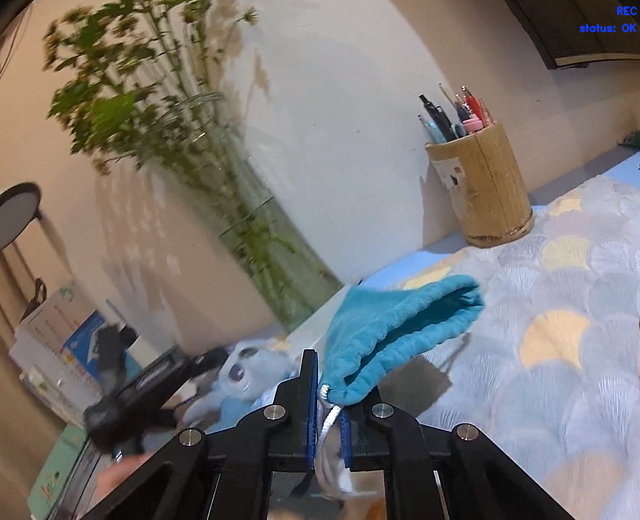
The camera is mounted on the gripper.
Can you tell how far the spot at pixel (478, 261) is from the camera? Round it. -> Close to 23 centimeters.
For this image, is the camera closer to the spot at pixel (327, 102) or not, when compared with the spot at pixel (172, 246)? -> Yes
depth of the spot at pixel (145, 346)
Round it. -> Depth: 39 centimeters.
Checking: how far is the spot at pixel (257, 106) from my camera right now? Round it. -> Its depth is about 29 centimeters.
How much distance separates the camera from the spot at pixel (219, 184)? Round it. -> 26 centimeters.
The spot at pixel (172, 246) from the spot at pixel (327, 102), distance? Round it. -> Roughly 30 centimeters in a straight line.
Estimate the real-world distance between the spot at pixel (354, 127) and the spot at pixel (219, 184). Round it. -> Straight line: 17 centimeters.
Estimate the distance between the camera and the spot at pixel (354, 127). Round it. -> 29 centimeters or so.
